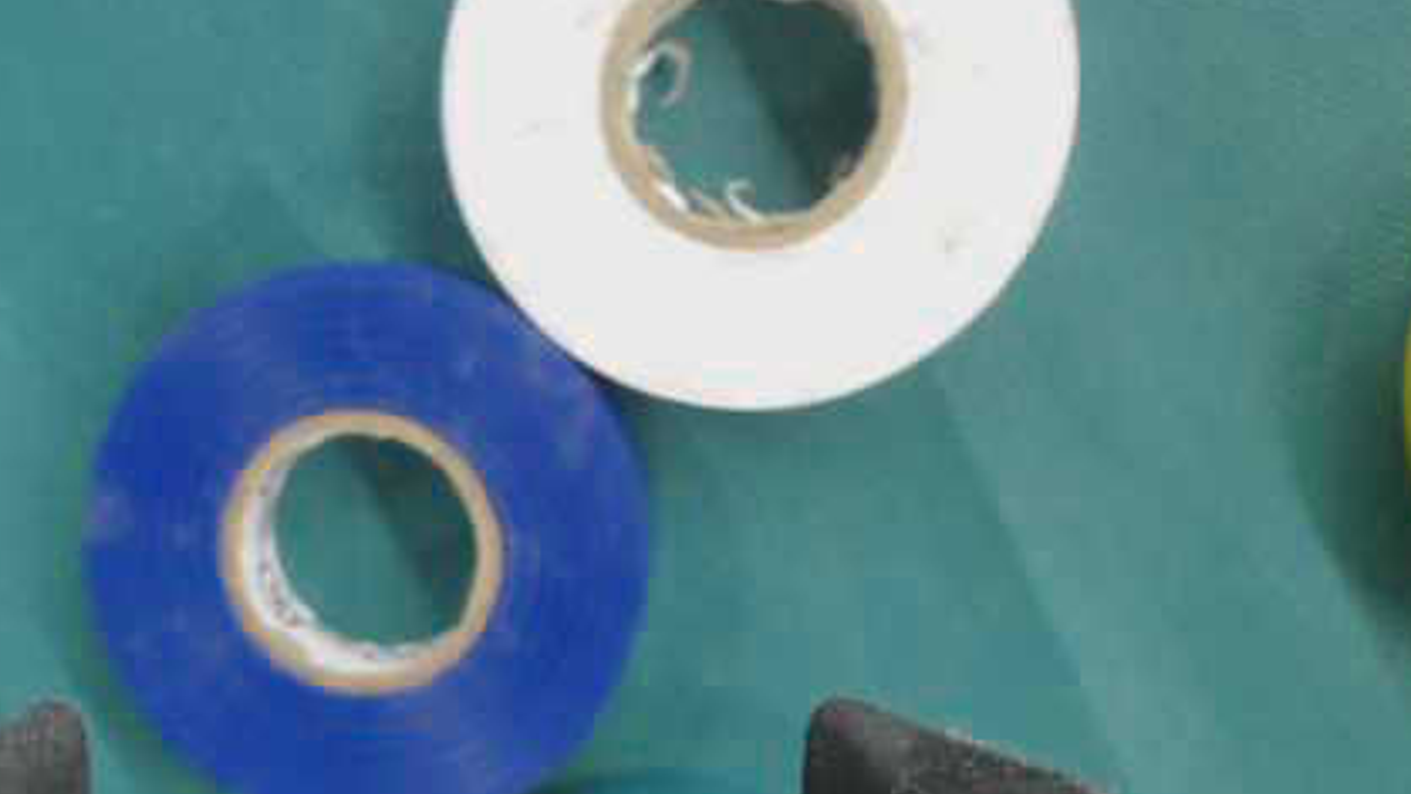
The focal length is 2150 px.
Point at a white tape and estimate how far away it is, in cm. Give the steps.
Pixel: (697, 305)
Edge pixels: (447, 141), (1071, 141)
Size in the image = 1071 − 447 = 624 px
Actual size ≈ 7.5 cm
Depth = focal length × actual size / size in the image = 2150 × 7.5 / 624 = 25.8 cm
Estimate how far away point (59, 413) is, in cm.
30.1
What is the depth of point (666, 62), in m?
0.277
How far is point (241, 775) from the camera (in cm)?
28.9
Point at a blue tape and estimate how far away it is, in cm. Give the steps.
Pixel: (420, 346)
Edge pixels: (114, 428), (622, 663)
Size in the image = √((622 − 114)² + (663 − 428)²) = 560 px
Actual size ≈ 7.3 cm
Depth = focal length × actual size / size in the image = 2150 × 7.3 / 560 = 28.0 cm
